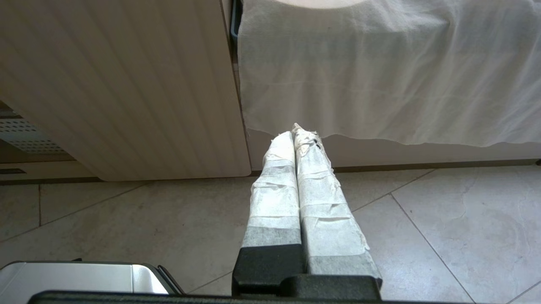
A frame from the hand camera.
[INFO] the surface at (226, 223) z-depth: 71 centimeters
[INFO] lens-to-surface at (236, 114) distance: 51 centimeters
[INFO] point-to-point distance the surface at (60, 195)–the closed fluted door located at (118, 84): 53 centimeters
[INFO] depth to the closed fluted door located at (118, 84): 44 centimeters
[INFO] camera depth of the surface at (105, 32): 36 centimeters
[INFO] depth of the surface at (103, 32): 36 centimeters
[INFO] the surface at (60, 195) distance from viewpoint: 76 centimeters
